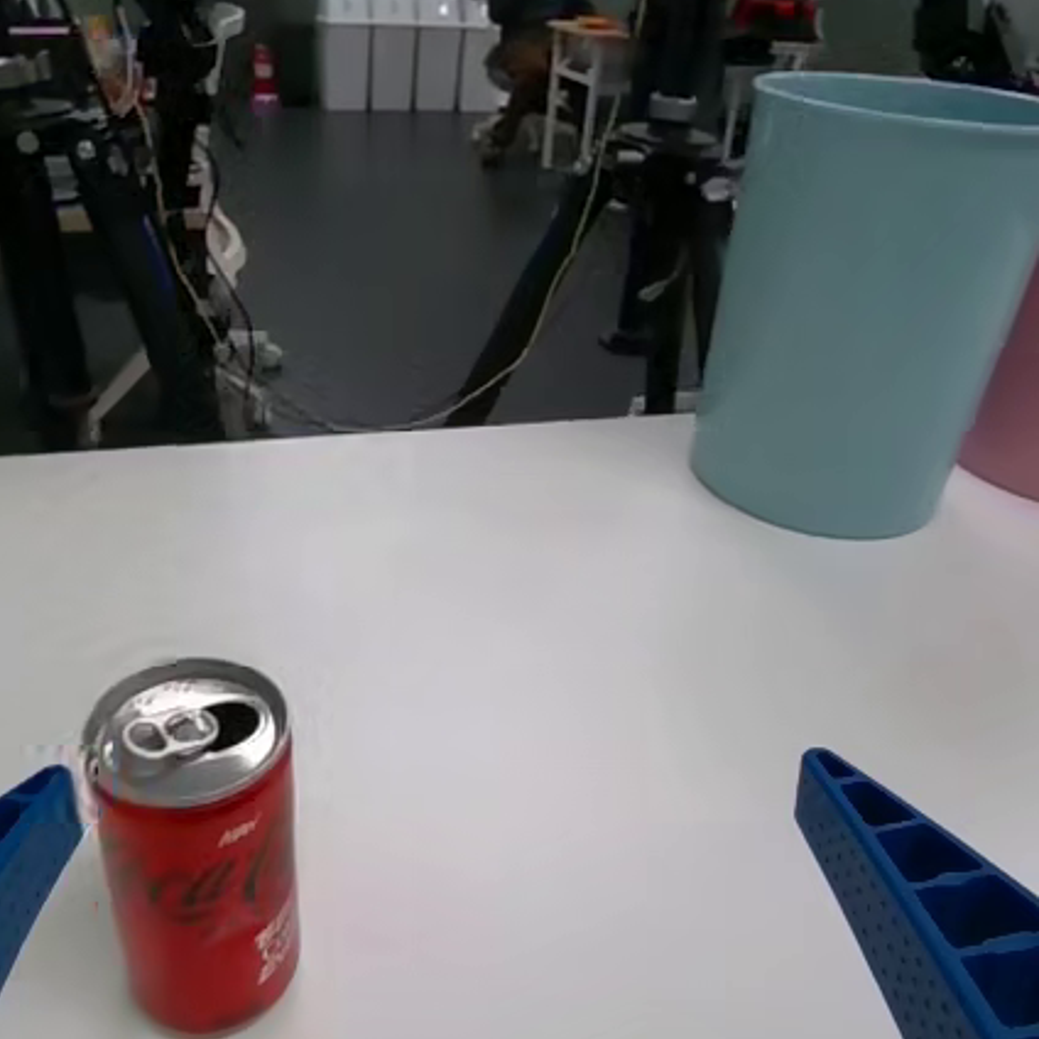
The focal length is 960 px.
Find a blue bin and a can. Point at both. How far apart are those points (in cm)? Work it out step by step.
Blue bin: at (868, 302), depth: about 46.9 cm
Can: at (194, 846), depth: about 23.4 cm
Gap in the image plane: about 32.7 cm
Depth gap = 46.9 - 23.4 = 23.5 cm
Total distance = sqrt(gap in the image plane^2 + depth gap^2) = sqrt(32.7^2 + 23.5^2) = 40.3 cm
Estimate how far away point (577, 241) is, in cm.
93.4
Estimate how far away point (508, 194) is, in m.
4.859
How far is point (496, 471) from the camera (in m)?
0.585
